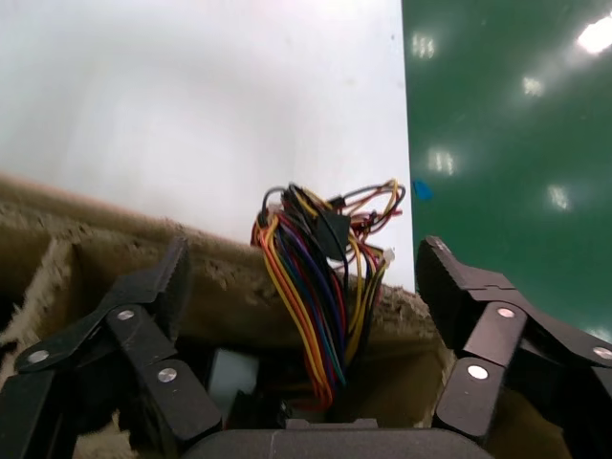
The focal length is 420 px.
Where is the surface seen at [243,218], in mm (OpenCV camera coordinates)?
(-72, -12, 473)

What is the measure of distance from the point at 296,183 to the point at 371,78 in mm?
250

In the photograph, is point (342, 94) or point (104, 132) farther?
point (342, 94)

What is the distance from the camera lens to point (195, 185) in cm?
46.4

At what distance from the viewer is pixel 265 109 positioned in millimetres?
547

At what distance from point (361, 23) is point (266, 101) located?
10.66 inches

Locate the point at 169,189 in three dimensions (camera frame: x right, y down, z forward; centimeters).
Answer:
(-15.0, -4.4, 44.9)

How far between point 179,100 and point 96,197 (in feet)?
0.530

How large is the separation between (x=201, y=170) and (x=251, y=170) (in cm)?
6.2

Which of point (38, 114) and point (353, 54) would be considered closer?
point (38, 114)

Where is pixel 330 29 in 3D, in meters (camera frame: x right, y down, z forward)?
(0.037, -0.317, 0.666)

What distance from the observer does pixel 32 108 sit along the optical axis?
0.419 meters

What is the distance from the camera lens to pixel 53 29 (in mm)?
463

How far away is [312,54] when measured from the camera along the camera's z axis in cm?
62.7

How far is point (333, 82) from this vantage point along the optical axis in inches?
24.41

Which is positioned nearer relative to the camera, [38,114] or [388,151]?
[38,114]

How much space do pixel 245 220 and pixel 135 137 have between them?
0.507 feet

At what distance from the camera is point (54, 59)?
449 mm

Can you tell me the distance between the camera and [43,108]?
1.390 feet

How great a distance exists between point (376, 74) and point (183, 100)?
0.321 m

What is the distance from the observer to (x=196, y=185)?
46.4 centimetres
